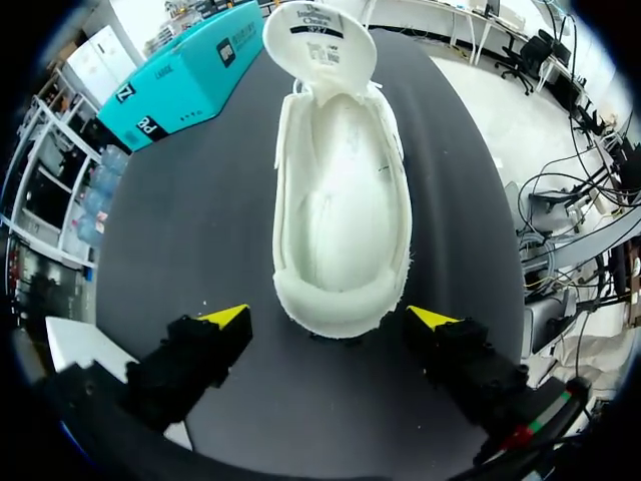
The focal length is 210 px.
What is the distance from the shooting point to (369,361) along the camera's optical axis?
6.19 inches

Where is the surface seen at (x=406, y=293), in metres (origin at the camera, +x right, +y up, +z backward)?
(0.071, -0.050, -0.171)

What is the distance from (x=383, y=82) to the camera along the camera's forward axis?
0.864 ft

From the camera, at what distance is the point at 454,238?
17.9 cm

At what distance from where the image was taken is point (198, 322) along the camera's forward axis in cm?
7.2

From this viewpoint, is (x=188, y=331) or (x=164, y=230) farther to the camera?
(x=164, y=230)

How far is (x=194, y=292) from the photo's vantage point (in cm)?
19.6

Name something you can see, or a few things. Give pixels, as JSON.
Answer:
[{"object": "white shoe", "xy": [341, 200]}]

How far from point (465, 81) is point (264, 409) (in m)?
2.47

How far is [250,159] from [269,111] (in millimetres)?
94

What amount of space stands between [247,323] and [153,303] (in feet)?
0.70

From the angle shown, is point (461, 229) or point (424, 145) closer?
point (461, 229)

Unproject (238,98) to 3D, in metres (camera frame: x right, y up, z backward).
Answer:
(-0.154, 0.243, -0.295)

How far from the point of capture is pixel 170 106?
0.24 m

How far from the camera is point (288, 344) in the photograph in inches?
6.69

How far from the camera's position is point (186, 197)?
0.780 ft

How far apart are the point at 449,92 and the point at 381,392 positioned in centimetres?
42.7

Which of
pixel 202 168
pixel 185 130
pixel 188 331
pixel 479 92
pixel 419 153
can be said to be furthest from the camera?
pixel 479 92
